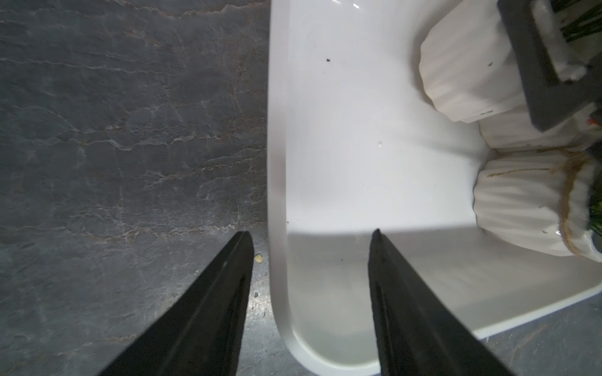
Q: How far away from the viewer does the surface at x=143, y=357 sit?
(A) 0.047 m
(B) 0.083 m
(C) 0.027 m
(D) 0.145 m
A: A
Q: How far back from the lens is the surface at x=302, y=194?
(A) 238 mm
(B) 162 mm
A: B
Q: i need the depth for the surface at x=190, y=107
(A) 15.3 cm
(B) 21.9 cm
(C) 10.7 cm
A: A
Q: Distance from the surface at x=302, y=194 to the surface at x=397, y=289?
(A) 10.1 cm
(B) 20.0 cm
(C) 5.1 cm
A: A
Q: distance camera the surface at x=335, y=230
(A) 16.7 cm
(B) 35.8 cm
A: A
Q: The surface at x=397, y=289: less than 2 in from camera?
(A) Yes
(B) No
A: B
